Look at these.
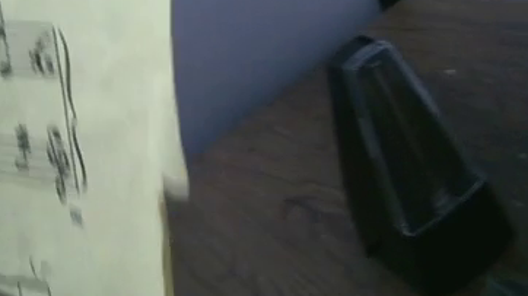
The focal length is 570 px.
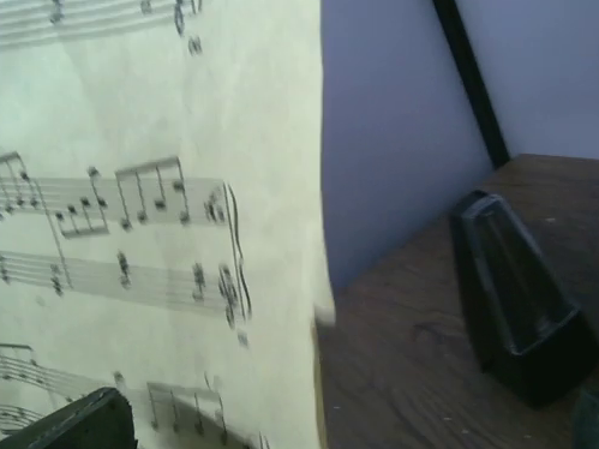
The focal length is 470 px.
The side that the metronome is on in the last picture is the right.
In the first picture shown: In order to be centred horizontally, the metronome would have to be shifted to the left.
